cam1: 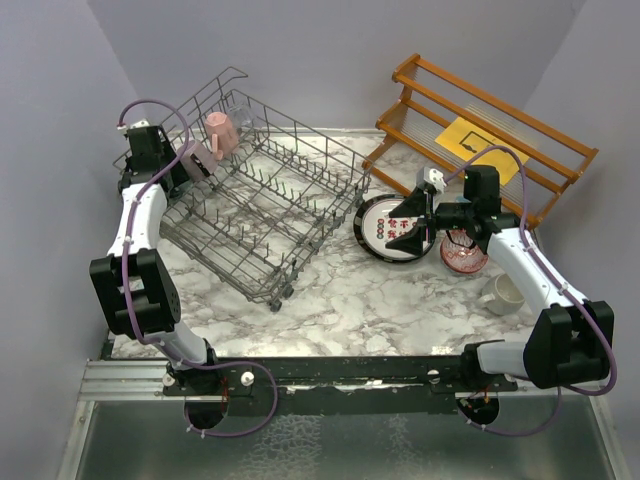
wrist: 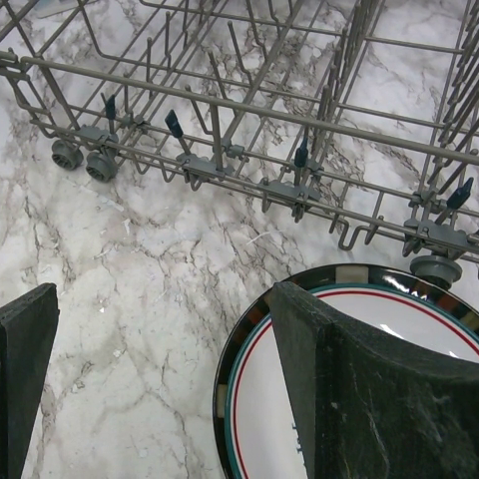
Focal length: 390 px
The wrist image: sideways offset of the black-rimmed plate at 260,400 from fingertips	right: 6.4 cm
